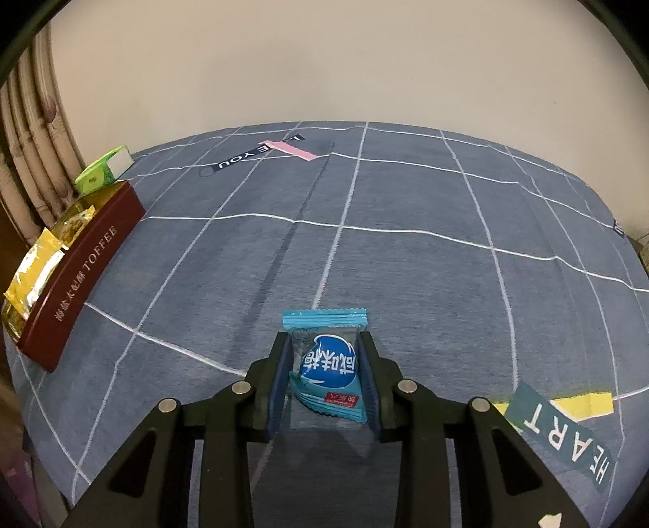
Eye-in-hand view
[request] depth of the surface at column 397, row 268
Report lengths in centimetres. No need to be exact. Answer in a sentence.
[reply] The surface at column 397, row 268 appears at a camera distance of 16 cm.
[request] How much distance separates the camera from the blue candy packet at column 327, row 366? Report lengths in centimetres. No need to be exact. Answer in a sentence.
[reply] In this image, the depth of the blue candy packet at column 327, row 366 is roughly 10 cm.
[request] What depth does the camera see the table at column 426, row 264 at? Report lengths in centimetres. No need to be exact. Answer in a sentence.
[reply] In camera coordinates, the table at column 426, row 264 has a depth of 16 cm.
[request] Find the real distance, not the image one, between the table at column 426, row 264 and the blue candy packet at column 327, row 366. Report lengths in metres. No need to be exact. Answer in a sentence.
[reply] The table at column 426, row 264 and the blue candy packet at column 327, row 366 sit about 0.10 m from each other.
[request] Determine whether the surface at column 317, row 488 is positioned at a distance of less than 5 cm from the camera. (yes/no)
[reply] no
